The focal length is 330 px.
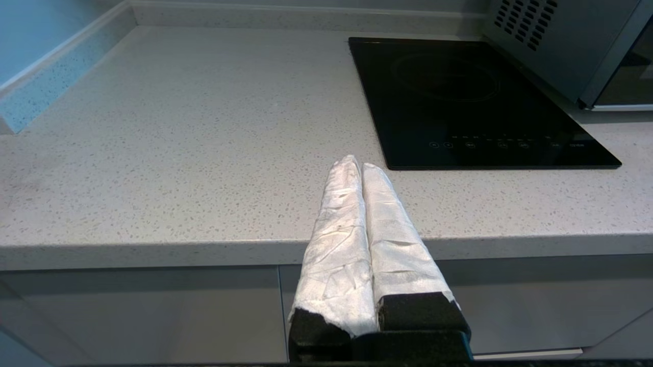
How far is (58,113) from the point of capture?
44.6 centimetres

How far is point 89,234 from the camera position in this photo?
1.011 ft

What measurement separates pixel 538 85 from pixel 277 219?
0.532 metres

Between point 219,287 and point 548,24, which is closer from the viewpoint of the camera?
point 219,287

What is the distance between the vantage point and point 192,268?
1.095 feet

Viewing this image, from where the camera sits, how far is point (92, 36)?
0.553m

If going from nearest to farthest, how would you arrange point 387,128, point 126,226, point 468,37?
point 126,226 < point 387,128 < point 468,37

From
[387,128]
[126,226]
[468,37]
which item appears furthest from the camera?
[468,37]

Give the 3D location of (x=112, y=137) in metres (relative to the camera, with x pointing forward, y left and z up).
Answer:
(0.413, 0.268, 0.063)

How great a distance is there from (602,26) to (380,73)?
1.023ft

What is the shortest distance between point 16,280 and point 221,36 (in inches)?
21.05

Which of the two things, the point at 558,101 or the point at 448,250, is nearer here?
the point at 448,250

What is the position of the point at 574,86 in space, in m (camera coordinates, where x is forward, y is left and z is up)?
(0.498, -0.375, 0.153)

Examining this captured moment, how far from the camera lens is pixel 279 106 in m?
0.486

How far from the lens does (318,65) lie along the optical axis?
60.0cm

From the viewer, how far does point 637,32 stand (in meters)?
0.408

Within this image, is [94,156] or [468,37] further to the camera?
[468,37]

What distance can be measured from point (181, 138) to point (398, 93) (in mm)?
330

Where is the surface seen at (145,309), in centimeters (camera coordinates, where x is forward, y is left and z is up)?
(37.5, 20.7, -13.9)

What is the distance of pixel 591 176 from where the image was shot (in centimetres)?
41.1

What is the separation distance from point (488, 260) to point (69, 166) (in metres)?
0.479

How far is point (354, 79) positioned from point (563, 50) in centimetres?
32.7

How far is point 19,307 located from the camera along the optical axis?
35.6 centimetres
